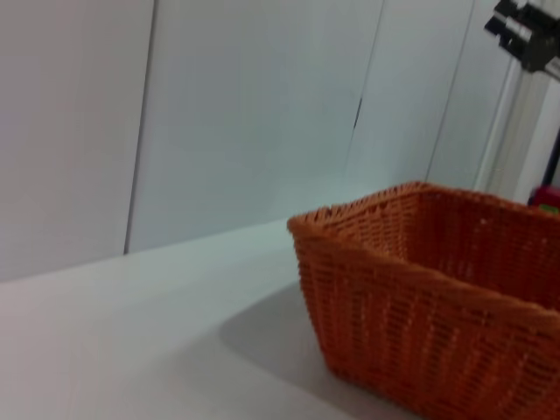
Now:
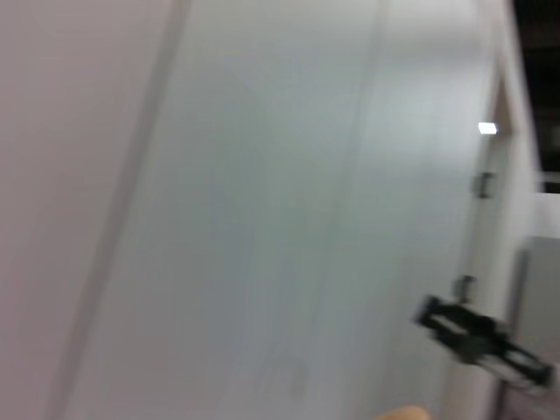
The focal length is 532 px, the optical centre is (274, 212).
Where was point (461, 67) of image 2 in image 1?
out of view
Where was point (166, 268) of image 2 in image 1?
out of view
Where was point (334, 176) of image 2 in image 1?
out of view
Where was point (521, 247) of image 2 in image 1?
out of view
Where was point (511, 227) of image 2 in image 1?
out of view
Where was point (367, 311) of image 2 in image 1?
[418, 48]
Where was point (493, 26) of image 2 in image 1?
out of view
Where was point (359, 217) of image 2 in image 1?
out of view
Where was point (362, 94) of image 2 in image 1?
out of view
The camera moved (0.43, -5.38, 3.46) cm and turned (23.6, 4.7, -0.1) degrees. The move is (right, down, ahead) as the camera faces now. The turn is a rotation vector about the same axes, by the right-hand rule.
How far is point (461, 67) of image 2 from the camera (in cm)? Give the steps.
Match in image 1: out of view, so can't triangulate
Estimated depth ≈ 109.7 cm
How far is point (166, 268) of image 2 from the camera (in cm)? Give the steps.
Match in image 1: out of view, so can't triangulate
Estimated depth ≈ 43.8 cm
